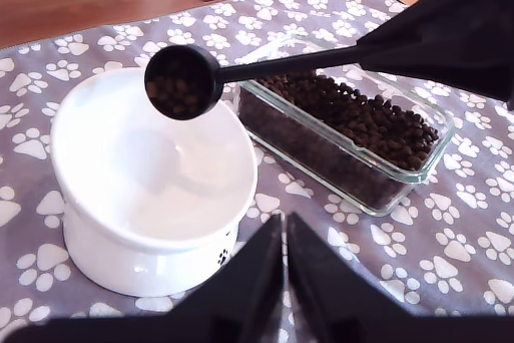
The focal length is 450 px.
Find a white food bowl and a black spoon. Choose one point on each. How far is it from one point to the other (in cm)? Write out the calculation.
White food bowl: at (142, 255), depth ≈ 25.9 cm
Black spoon: at (182, 80), depth ≈ 26.9 cm
Difference across the image ≈ 10.3 cm
Depth difference = 26.9 − 25.9 = 1.0 cm
Total distance = √(difference across the image² + depth difference²) = √(10.3² + 1.0²) = 10.3 cm
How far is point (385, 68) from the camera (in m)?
0.252
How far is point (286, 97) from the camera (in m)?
0.418
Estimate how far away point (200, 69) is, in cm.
26.5
